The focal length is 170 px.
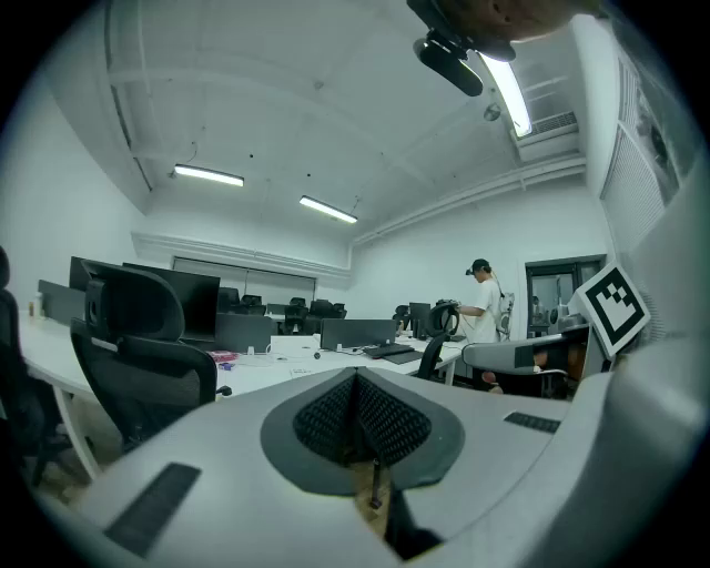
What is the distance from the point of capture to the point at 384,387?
0.08m

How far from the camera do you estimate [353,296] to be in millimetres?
4769

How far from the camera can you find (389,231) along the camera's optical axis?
3951 mm

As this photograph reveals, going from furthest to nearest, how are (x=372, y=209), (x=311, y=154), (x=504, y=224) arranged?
(x=372, y=209)
(x=311, y=154)
(x=504, y=224)

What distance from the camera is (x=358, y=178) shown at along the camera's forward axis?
9.242 feet

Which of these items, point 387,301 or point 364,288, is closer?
point 387,301

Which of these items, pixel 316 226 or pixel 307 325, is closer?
pixel 307 325

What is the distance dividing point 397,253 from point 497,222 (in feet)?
6.77

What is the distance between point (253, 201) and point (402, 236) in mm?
3478

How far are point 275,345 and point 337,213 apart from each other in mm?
2614

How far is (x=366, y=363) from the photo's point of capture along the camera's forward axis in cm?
104.3

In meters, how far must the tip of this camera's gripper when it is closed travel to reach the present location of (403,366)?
1.04

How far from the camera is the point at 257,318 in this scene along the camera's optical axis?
97.5 centimetres

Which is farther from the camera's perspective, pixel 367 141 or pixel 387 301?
pixel 387 301

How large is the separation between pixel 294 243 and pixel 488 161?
431.7 centimetres

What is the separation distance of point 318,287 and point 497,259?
4043 mm

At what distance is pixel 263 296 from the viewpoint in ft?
12.77

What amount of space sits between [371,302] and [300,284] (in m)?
1.98

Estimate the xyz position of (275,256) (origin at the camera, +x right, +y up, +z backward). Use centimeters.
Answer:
(-171.3, 65.9, -340.9)

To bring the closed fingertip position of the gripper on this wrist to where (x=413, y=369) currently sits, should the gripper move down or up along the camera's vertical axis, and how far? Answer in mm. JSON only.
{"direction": "down", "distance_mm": 453}

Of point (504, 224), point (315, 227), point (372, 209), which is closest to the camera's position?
point (504, 224)

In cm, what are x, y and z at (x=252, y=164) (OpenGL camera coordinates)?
(-183.4, 219.9, -233.7)

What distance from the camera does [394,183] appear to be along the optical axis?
2.85 metres

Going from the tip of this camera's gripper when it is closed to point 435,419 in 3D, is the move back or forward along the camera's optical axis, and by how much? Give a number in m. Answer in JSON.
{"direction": "back", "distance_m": 0.058}

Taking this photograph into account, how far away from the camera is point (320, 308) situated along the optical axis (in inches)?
84.96

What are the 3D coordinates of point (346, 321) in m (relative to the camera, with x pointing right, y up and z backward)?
(-0.066, -0.277, -1.342)

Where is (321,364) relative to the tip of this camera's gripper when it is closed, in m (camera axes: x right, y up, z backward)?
(-0.212, -0.416, -0.844)
